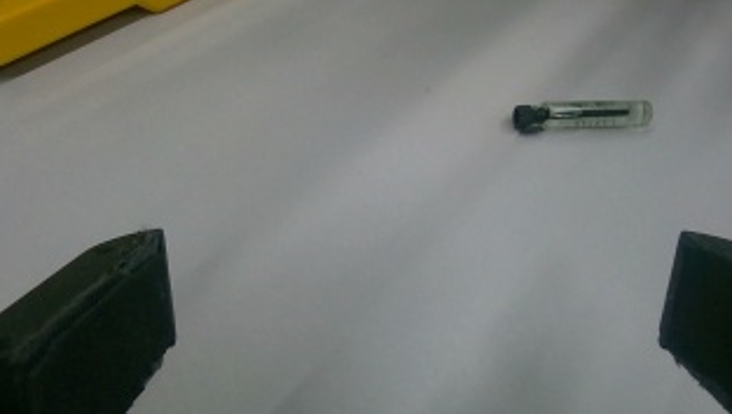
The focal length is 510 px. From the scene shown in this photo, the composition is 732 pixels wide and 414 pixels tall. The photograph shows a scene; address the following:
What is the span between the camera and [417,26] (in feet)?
0.756

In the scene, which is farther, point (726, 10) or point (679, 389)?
point (726, 10)

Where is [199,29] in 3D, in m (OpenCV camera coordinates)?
(-0.072, -0.077, 0.222)

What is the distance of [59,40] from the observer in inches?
8.36

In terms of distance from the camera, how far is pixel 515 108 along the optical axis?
0.187m

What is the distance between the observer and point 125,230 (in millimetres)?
158

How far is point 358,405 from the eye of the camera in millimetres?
129

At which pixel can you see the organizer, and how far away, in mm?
[52,5], 189 mm

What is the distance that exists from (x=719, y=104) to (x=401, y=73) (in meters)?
0.132

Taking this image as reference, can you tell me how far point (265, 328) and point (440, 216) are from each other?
6.6 centimetres

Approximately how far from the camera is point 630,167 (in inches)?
7.22

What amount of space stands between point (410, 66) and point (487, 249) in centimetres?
9.1

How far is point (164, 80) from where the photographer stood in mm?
200

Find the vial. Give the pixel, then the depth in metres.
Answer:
(583, 113), 0.186 metres

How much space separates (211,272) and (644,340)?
12.7 centimetres

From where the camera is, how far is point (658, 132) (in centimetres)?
19.5

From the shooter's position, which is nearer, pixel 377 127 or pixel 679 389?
pixel 679 389

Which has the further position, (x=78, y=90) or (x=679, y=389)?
(x=78, y=90)

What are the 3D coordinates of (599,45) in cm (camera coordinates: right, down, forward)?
(10.5, -7.3, 22.8)
